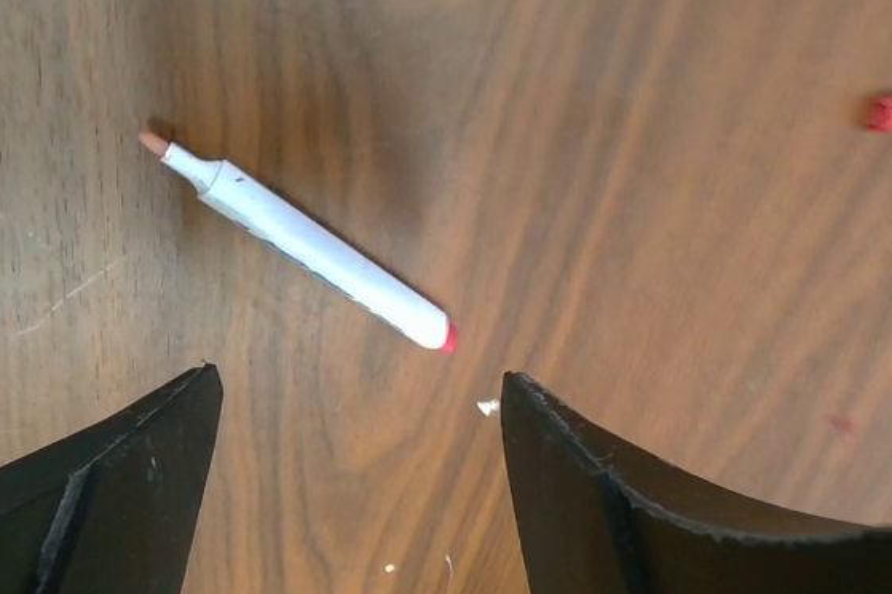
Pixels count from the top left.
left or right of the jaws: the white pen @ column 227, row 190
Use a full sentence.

Compared with the jaws, the white pen is off to the left.

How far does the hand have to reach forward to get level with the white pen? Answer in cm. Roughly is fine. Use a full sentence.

Counting only the direction the gripper points, the white pen is ahead of the jaw tips by 5 cm.

